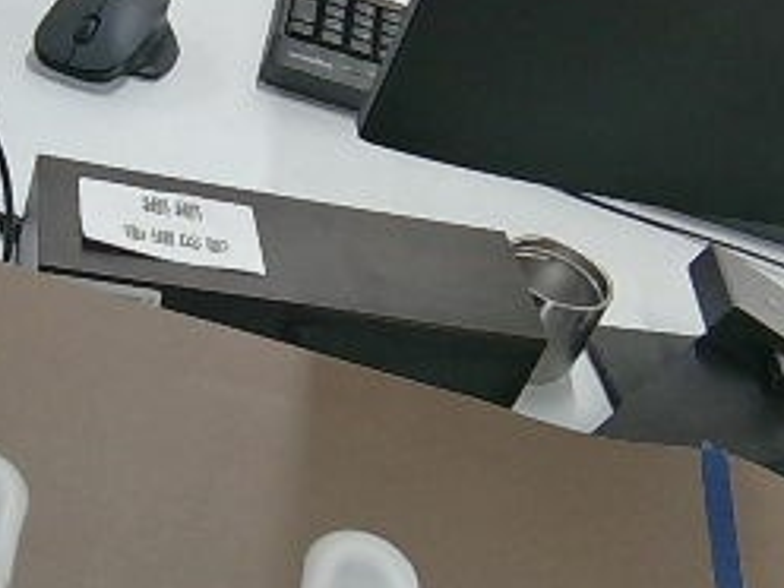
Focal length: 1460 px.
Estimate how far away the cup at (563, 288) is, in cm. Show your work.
Real span ≈ 6.0 cm
Opposite edges: (558, 246), (572, 362)
Span in the image = √((572 − 558)² + (362 − 246)²) = 117 px
Distance from the camera = focal length × real span ÷ span in the image = 1460 × 6.0 ÷ 117 = 74.9 cm
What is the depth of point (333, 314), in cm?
61.5
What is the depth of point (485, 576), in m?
0.465
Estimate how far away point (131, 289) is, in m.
0.598
